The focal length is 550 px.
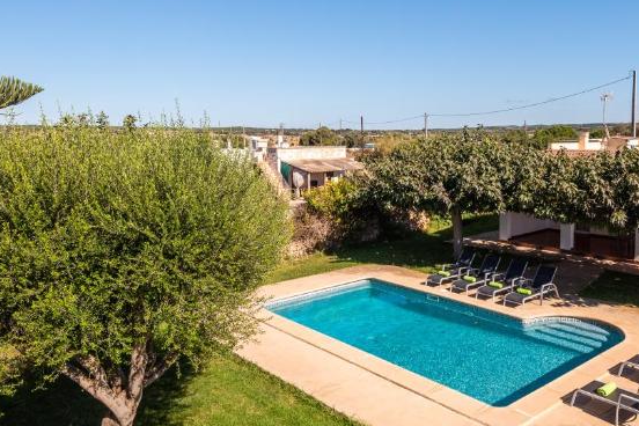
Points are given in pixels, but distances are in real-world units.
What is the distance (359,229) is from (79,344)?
1757cm

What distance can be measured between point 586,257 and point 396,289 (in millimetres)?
7202

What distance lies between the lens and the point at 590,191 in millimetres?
13473

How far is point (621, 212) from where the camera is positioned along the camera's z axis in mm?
12707

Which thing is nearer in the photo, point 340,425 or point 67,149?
point 67,149

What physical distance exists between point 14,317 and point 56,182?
1.54 metres

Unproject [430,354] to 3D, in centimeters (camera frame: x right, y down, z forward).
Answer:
(267, 335, 1302)

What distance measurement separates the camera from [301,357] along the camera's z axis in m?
12.3

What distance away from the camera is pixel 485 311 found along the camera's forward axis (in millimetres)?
14823

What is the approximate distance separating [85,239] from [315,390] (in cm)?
571

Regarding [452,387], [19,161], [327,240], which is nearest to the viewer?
[19,161]

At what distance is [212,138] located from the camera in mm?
8682

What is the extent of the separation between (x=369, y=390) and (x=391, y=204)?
9735mm

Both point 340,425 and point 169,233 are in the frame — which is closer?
point 169,233

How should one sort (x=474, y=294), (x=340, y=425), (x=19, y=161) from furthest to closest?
(x=474, y=294)
(x=340, y=425)
(x=19, y=161)

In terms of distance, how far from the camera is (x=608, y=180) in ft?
44.2

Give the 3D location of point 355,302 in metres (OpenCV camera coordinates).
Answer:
(1.22, 2.78, 17.36)

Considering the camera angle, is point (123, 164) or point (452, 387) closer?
point (123, 164)

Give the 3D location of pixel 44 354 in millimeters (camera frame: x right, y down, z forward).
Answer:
(-3050, 1587, 6754)

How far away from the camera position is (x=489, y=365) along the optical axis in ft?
39.9

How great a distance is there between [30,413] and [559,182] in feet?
42.5

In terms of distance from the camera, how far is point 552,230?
23164 millimetres

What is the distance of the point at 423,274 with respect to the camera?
60.8 ft
